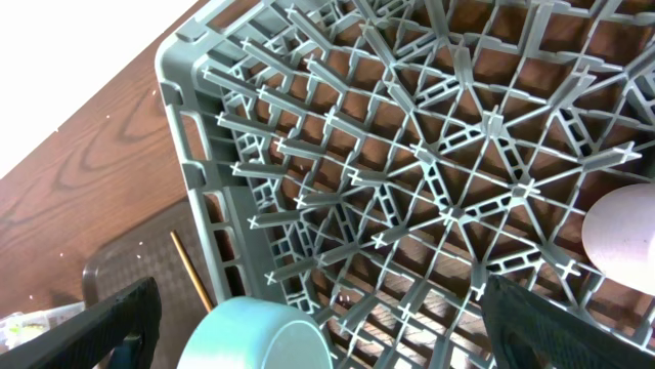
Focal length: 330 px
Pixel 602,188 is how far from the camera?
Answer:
256 mm
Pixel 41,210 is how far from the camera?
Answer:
609 mm
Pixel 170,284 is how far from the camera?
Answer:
459 mm
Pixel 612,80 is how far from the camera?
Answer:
252 mm
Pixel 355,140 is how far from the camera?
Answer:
351 mm
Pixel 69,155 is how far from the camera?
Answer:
575 mm
